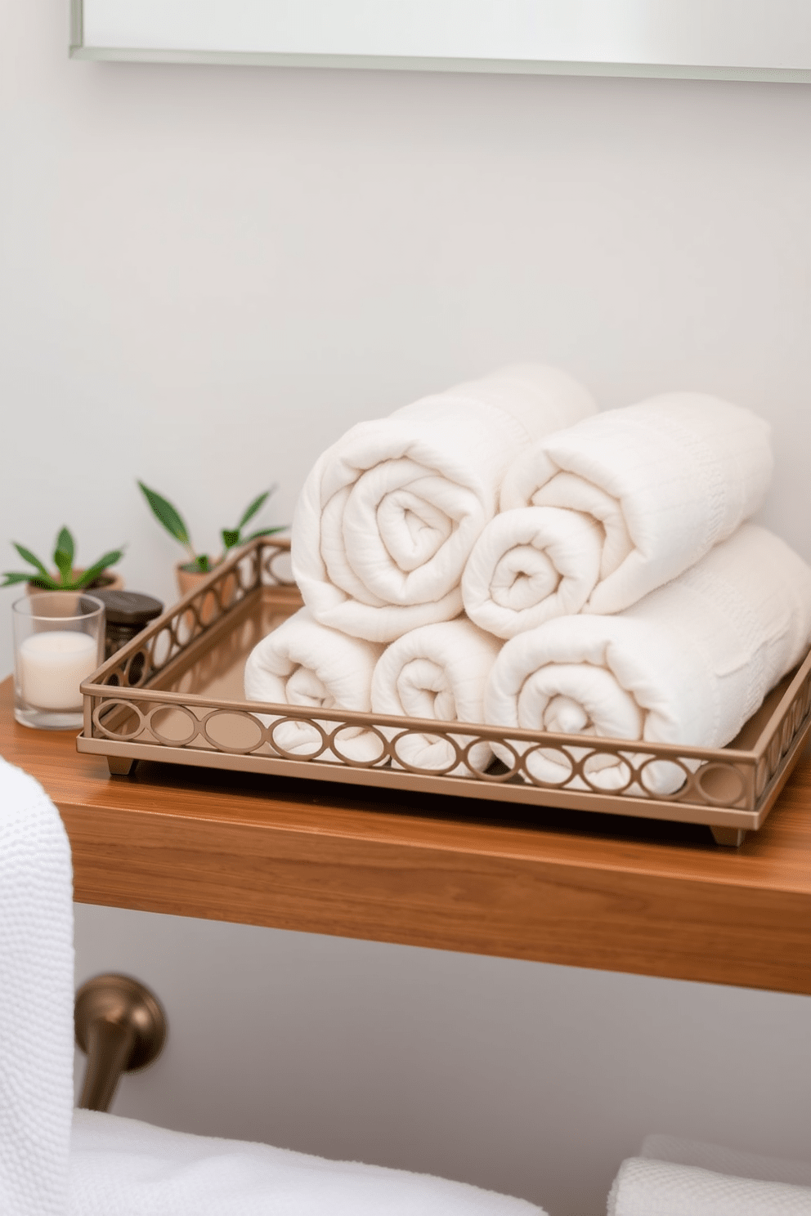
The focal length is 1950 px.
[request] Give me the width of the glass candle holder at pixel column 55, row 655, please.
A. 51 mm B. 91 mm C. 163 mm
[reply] A. 51 mm
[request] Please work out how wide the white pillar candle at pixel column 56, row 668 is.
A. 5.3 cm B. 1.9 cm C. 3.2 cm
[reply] A. 5.3 cm
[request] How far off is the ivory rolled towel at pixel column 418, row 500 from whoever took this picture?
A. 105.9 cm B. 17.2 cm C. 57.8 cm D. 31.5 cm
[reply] A. 105.9 cm
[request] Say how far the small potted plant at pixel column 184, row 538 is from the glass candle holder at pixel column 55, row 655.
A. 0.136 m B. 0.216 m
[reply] B. 0.216 m
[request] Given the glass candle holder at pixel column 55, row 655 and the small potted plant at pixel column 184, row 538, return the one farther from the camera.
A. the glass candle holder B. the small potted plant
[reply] B. the small potted plant
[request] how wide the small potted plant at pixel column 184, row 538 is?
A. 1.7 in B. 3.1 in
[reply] B. 3.1 in
